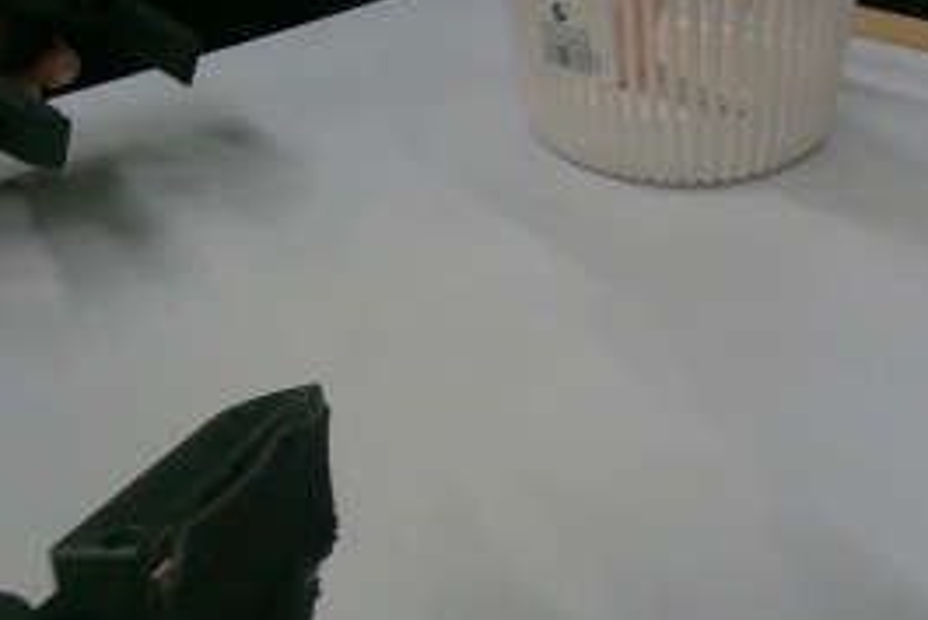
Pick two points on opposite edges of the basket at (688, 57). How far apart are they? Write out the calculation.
Physical size ≈ 13.6 cm
Opposite edges: (520, 75), (842, 75)
Apparent size = 842 − 520 = 322 px
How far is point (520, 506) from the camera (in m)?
0.206
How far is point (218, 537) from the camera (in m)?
0.067
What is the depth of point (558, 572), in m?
0.189
